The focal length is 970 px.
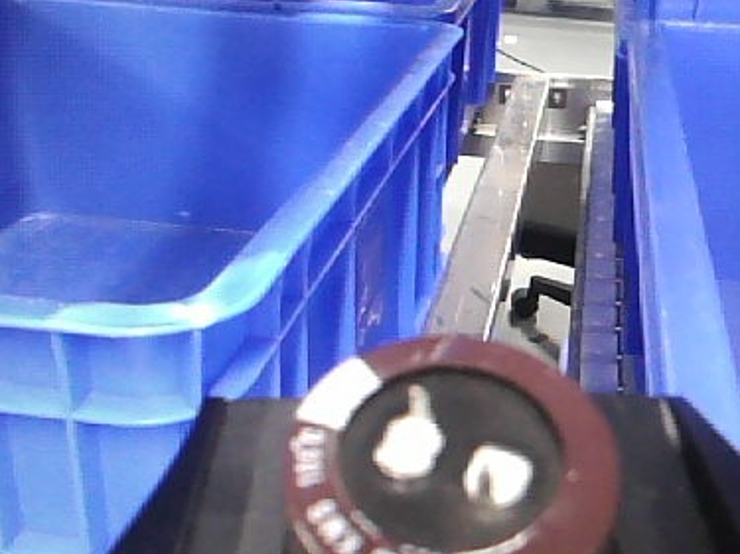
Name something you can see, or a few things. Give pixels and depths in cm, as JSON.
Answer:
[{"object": "cylindrical capacitor", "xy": [448, 482], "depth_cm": 8.7}]

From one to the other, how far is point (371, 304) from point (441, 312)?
10.9cm

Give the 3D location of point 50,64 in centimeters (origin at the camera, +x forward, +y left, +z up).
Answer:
(65.1, 20.8, 14.0)

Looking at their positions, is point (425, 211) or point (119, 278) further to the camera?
point (119, 278)

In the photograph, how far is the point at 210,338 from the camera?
0.25 meters

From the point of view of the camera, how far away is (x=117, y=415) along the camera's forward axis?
0.821 ft

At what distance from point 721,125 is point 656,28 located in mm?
71

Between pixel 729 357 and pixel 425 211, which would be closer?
pixel 729 357

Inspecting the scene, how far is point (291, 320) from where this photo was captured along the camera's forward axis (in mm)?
295

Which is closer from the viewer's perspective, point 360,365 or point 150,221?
point 360,365

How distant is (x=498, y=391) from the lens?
0.309ft

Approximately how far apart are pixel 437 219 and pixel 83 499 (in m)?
0.37

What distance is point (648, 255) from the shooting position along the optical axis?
277 millimetres

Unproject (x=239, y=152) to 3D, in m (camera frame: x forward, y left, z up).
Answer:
(0.656, 0.087, 0.083)

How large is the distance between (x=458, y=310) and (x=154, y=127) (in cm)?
25.3

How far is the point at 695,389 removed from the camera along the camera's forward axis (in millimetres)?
215

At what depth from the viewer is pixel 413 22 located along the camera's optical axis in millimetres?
593

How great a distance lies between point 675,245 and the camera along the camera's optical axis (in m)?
0.28
